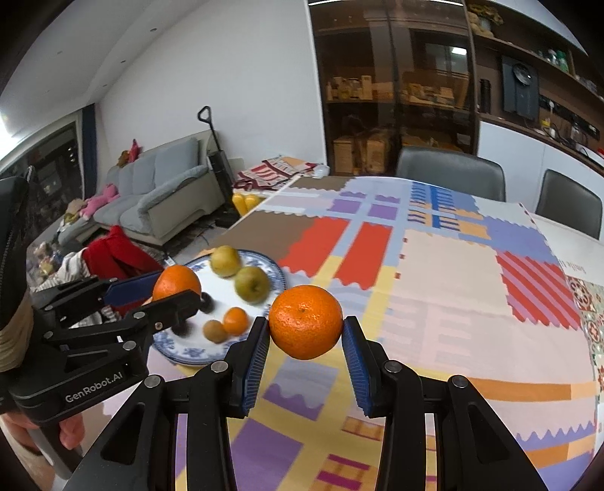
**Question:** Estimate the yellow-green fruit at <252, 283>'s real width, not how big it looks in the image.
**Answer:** 5.0 cm.

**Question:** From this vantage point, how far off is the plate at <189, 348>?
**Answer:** 24.5 cm.

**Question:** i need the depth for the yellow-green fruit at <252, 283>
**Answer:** 28.7 cm.

